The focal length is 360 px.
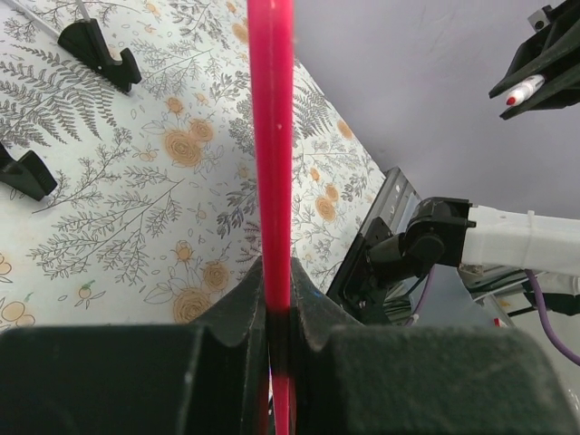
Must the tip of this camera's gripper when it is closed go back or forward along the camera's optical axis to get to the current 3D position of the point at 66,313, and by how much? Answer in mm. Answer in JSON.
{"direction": "forward", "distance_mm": 94}

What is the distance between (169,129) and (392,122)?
0.465 m

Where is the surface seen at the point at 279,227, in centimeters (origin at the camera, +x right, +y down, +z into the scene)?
(-0.1, 0.1, 7.2)

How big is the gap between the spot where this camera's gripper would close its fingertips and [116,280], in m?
0.181

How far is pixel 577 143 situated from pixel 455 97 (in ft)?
0.683

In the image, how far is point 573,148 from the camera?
0.586 m

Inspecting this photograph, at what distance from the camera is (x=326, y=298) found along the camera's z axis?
99 millimetres

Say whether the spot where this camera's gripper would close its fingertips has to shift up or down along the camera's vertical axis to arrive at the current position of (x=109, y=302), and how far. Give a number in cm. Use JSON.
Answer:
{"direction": "down", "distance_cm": 4.3}

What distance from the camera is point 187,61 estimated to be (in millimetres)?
437

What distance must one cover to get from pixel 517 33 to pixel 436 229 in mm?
362

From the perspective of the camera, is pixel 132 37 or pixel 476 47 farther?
pixel 476 47

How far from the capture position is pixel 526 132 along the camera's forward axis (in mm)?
602

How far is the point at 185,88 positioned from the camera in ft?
1.359

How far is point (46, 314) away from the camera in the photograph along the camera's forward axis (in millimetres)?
235

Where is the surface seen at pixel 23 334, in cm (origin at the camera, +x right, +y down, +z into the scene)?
(-2.4, 1.1, 3.3)

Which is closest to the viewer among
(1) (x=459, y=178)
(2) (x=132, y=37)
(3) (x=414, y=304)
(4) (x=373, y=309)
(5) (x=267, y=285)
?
(5) (x=267, y=285)

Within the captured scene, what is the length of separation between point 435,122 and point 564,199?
0.269m

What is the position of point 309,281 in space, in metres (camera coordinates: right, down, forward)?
(0.009, 0.019, 0.114)

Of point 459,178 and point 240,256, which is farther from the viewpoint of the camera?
point 459,178

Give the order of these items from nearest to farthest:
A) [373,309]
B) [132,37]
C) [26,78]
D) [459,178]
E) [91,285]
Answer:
[91,285], [26,78], [132,37], [373,309], [459,178]

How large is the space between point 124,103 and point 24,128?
0.318 feet

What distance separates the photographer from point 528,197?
65.7cm

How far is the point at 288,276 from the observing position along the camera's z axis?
0.086 meters

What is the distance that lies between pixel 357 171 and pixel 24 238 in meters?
0.496

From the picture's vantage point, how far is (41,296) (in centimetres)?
23.7

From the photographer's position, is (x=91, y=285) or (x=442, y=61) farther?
(x=442, y=61)

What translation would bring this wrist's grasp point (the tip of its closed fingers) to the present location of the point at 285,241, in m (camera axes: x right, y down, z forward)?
(0.002, -0.014, -0.073)
